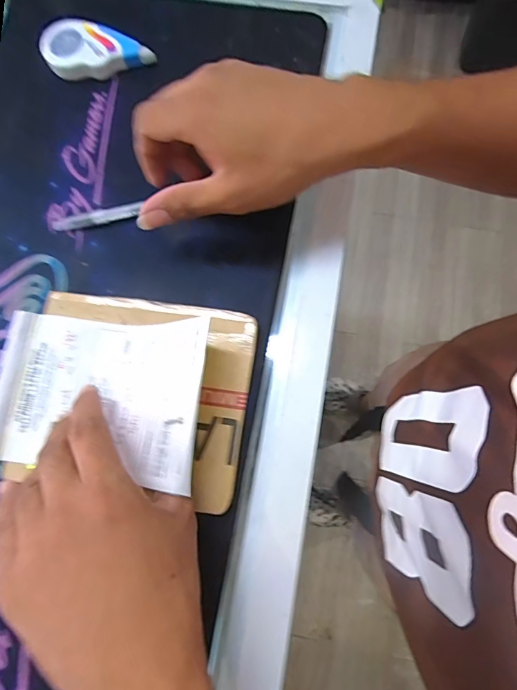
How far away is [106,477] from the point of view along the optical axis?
0.214 meters

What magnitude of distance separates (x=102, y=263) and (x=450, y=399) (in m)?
0.282

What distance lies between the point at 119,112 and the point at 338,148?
0.221 metres

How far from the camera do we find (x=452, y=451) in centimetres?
28.3

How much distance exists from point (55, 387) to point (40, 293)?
0.077m

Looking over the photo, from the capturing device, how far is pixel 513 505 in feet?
0.699

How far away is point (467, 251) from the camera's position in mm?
1438

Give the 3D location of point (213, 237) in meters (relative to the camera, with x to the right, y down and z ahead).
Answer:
(-0.035, -0.083, 0.327)

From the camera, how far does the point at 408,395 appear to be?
0.392m

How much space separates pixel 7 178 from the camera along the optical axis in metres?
0.346

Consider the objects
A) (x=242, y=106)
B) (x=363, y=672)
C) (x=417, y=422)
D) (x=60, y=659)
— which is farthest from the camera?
(x=363, y=672)

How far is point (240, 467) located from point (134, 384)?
93 millimetres

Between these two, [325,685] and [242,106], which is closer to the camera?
[242,106]

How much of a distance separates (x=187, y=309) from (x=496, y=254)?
1.437m

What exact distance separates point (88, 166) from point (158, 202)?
4.69 inches

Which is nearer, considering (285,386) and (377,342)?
(285,386)

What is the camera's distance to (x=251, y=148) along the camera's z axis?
0.247 m

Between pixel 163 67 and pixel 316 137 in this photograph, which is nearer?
pixel 316 137

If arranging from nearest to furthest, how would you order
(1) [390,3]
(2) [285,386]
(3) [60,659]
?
(3) [60,659] → (2) [285,386] → (1) [390,3]

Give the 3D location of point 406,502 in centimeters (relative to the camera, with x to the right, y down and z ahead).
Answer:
(11.6, 12.4, 33.3)

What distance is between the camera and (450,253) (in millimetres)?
1459

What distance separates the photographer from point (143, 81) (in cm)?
36.7

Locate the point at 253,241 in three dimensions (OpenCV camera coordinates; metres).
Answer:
(-0.004, -0.079, 0.325)
